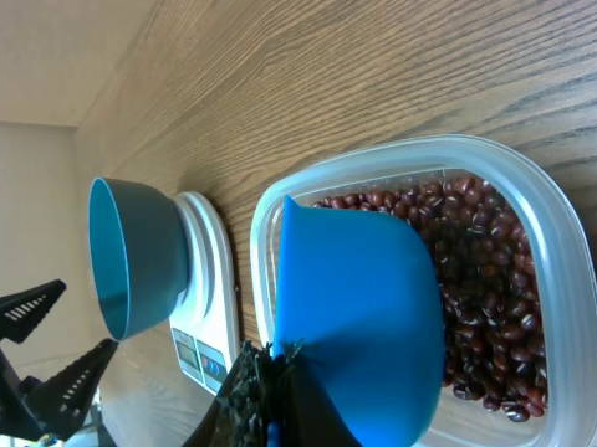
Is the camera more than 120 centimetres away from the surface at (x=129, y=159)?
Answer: no
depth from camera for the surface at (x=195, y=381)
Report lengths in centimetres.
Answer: approx. 50.5 centimetres
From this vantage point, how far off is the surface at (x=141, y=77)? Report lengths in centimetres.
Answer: approx. 58.7 centimetres
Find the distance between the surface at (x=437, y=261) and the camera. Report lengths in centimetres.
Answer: approx. 17.1 centimetres
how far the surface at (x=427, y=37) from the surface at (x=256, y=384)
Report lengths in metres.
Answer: approx. 0.204 metres
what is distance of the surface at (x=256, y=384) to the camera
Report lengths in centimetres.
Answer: approx. 7.2 centimetres
